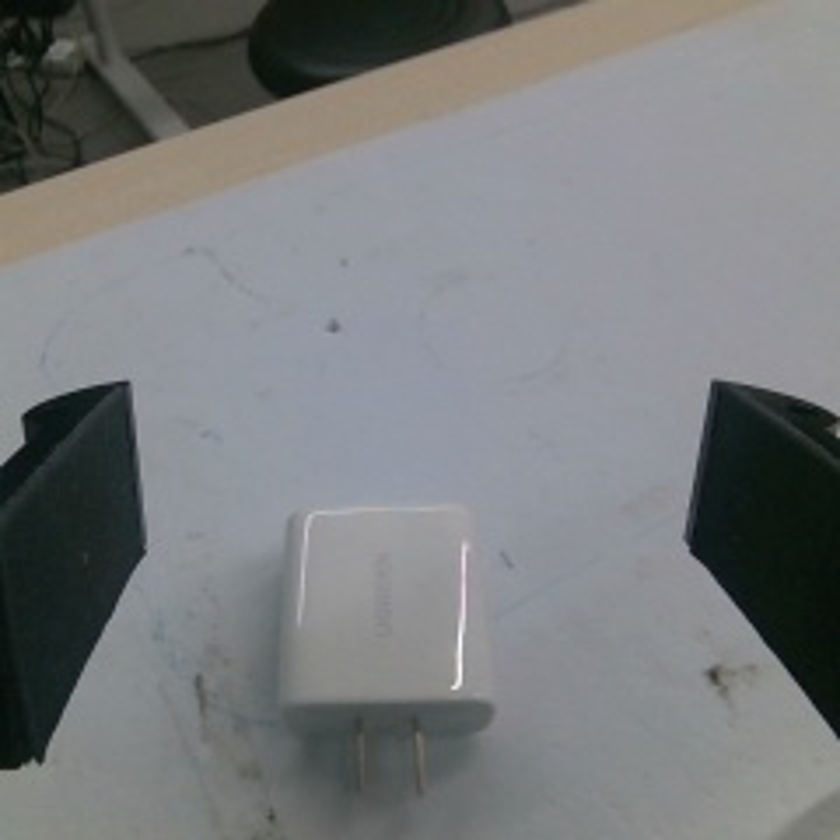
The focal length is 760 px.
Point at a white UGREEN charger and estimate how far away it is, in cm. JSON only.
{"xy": [383, 666], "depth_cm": 16.3}
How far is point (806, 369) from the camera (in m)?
0.243
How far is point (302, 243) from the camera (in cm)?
29.0
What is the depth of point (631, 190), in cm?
30.1
